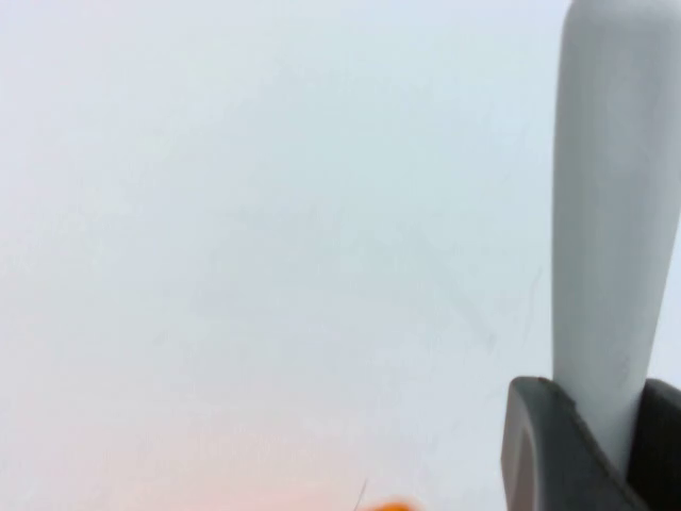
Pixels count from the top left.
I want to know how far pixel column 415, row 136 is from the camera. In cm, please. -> Somewhere near 43.0 centimetres.
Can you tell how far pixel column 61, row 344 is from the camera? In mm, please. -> It's roughly 364 millimetres from the lens.
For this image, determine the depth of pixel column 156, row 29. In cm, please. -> 36.8 centimetres from the camera.
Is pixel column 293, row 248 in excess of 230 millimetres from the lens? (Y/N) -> Y.
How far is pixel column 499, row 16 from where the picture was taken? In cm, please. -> Roughly 42.0 centimetres from the viewpoint.
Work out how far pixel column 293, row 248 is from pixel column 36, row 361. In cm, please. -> Just about 16.6 centimetres.
